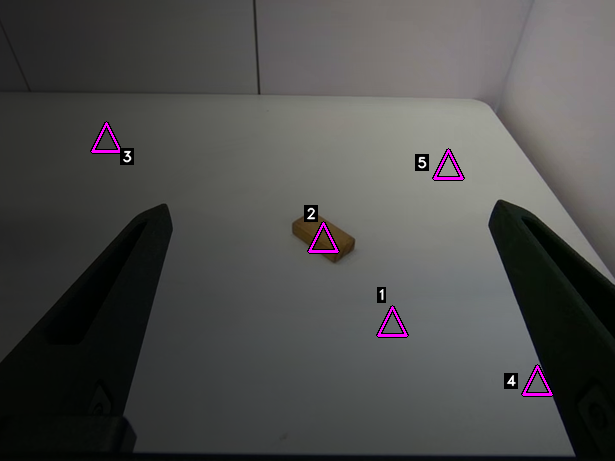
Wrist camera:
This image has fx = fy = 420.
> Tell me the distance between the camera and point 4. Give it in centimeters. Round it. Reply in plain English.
Roughly 33 centimeters from the viewpoint.
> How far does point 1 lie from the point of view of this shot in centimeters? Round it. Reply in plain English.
I'd say 36 centimeters.
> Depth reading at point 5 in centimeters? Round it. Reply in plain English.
I'd estimate 56 centimeters.
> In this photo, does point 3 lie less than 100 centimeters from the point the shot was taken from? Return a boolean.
True
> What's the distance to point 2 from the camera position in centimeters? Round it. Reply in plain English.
About 40 centimeters from the camera.
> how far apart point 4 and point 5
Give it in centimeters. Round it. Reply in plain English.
The distance is about 31 centimeters.
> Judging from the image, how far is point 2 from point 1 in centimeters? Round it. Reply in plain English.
Looks like 10 centimeters.
